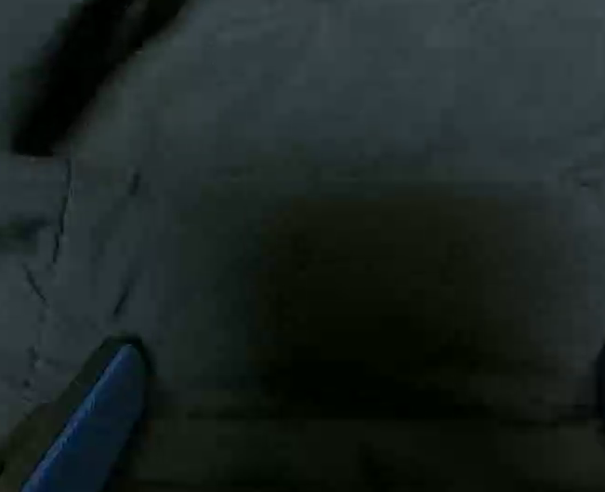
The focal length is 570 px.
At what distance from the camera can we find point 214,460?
0.114 m

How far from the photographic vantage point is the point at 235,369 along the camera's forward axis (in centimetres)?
12.6

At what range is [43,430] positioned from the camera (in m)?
0.086

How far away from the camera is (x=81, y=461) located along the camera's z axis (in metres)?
0.090

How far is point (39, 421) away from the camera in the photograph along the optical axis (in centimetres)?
8.8

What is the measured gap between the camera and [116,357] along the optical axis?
0.111 m
